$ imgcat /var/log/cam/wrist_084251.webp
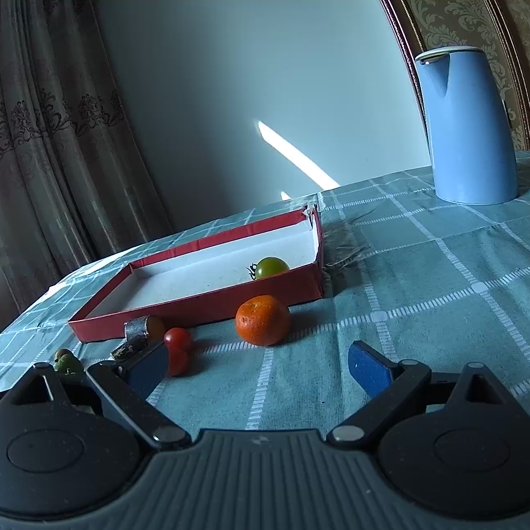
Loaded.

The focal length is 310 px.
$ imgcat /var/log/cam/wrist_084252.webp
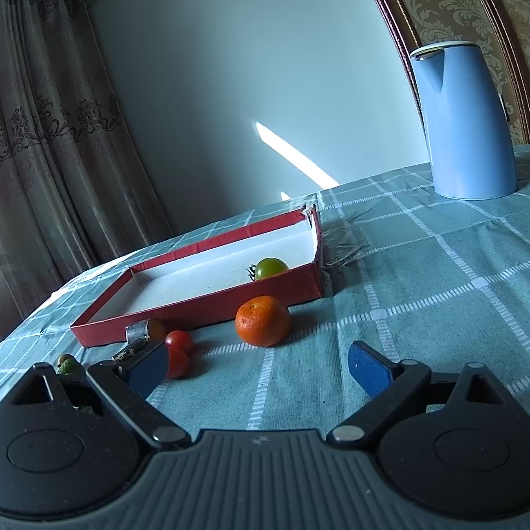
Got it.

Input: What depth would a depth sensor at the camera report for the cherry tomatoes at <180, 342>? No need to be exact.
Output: 254 mm
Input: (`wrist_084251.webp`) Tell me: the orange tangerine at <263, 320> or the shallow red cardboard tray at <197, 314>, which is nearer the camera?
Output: the orange tangerine
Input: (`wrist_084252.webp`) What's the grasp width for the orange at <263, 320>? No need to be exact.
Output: 44 mm
